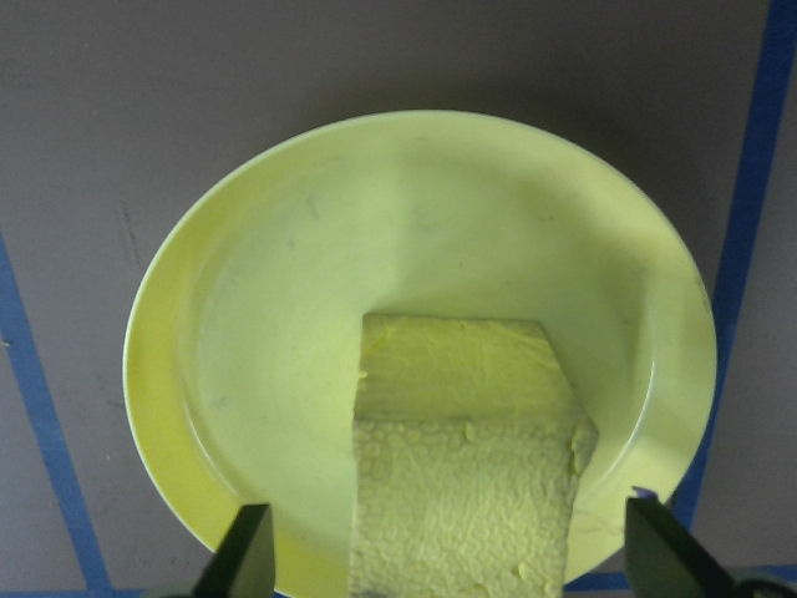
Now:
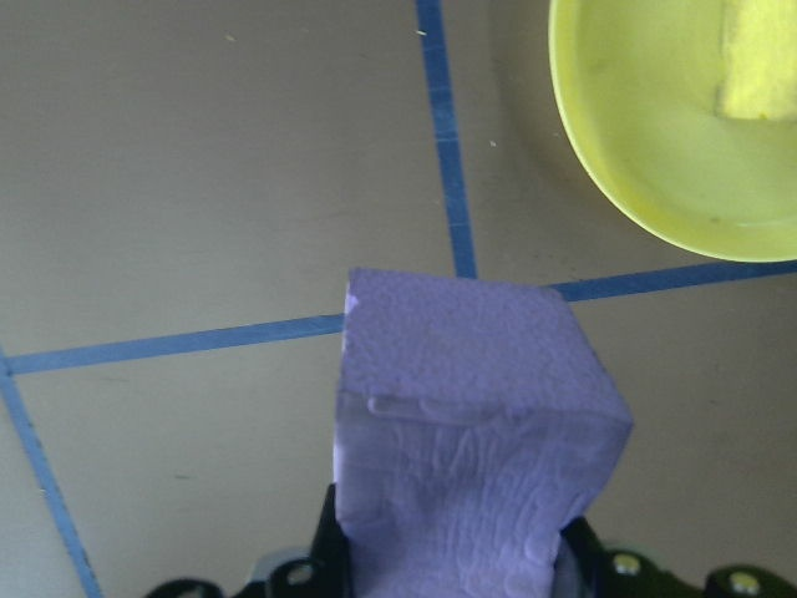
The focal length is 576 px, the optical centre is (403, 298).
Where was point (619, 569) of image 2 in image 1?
on the gripper
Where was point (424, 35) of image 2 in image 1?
[9, 346]
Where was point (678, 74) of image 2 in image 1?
[314, 418]
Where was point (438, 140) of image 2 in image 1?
[43, 448]
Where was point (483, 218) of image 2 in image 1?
[107, 524]
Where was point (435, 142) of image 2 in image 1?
[38, 448]
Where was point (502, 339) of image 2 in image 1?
out of view
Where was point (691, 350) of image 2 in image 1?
out of view
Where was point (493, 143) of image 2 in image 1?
[108, 456]
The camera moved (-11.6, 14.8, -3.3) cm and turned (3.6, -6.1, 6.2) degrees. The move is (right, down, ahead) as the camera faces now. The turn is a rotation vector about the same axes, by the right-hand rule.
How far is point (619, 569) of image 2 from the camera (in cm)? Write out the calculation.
Same point in image 1: it moves with the camera, so can't triangulate
Depth ≈ 10.9 cm
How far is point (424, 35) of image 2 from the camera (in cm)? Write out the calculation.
Same point in image 1: (9, 346)
Lens distortion: small
With the camera's turn undone = (9, 346) rotated by (-3.6, 6.1, -6.2) degrees = (99, 415)
Parallax in y = 415 - 35 = 380 px
Pixels from centre = 415 - 298 = 117 px
Depth = (focal length * move down - pixels from centre * move ahead) / parallax = (576 * 14.8 - 117 * (-3.3)) / 380 = (8524.8 - (-386.1)) / 380 = 8910.9 / 380 = 23.4 cm
